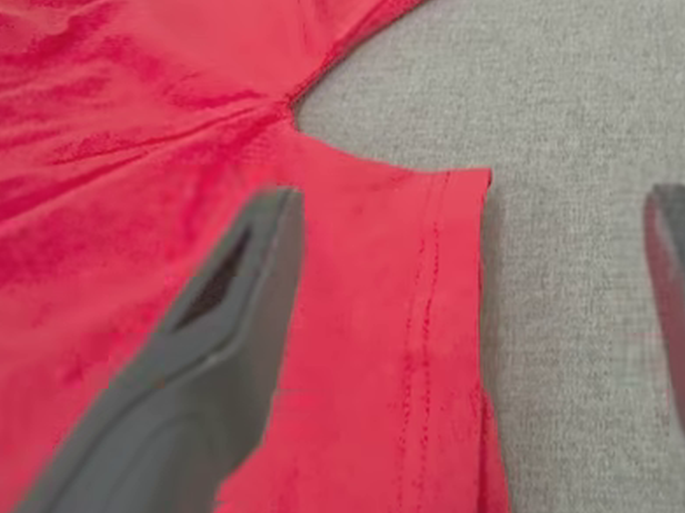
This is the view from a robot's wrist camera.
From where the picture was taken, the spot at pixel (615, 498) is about 19.2 cm away.
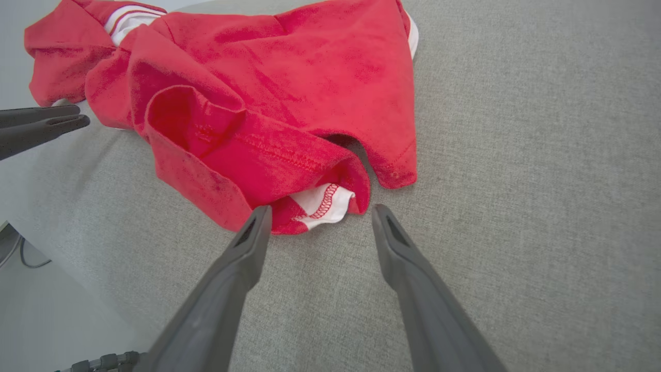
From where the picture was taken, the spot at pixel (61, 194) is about 23.7 cm away.
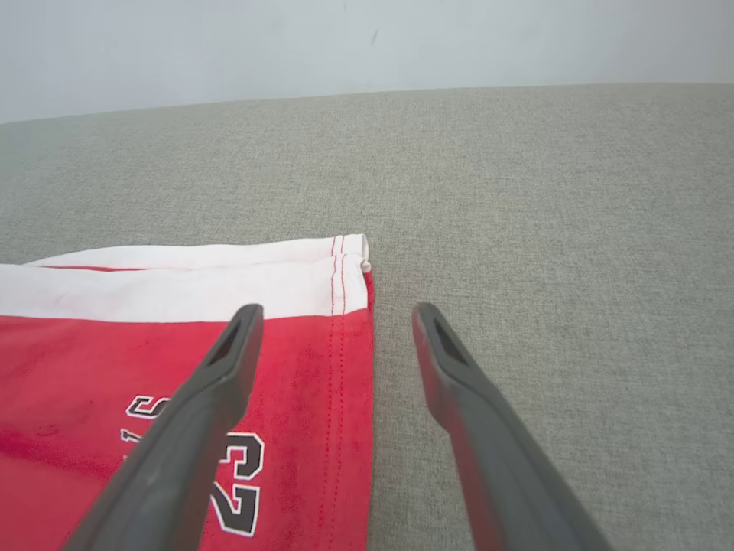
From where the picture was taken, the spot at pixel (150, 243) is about 22.4 cm away.
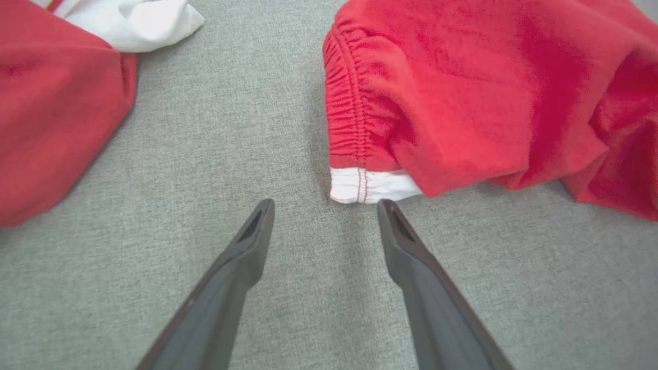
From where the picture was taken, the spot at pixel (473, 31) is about 10.4 cm away.
